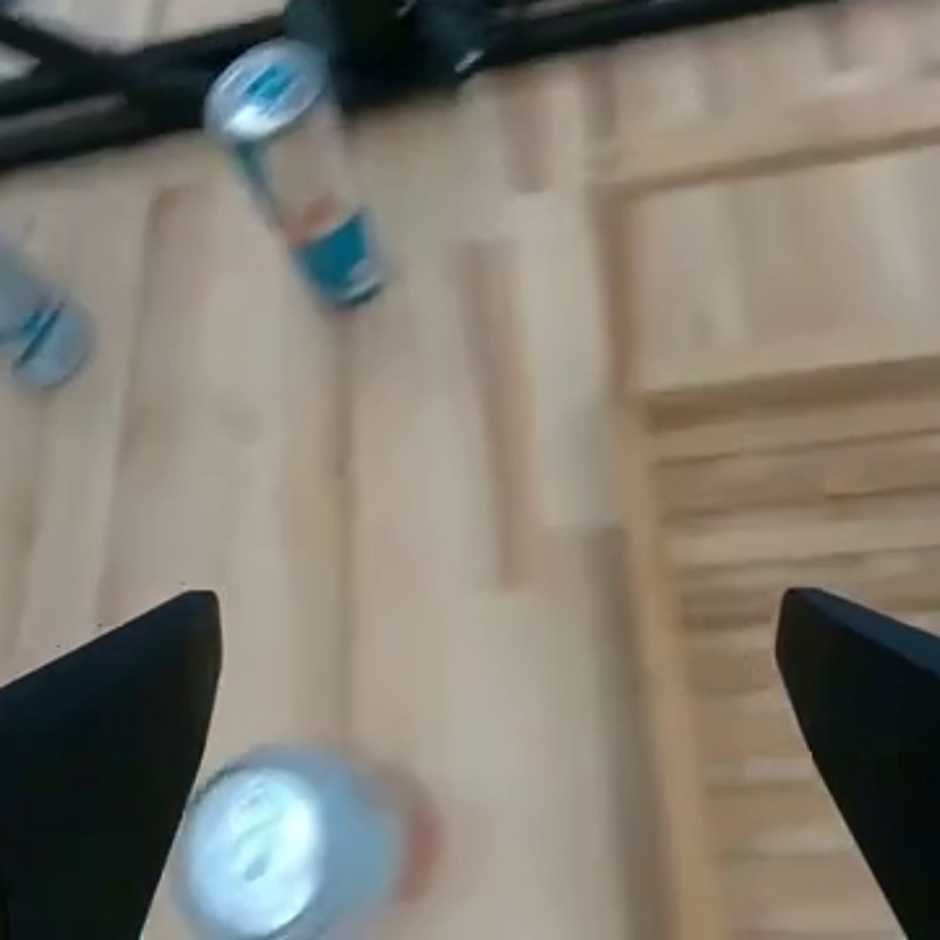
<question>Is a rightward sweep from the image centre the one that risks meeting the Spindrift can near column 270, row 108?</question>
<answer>No.</answer>
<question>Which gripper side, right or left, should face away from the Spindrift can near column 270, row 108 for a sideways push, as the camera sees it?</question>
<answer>Right.</answer>
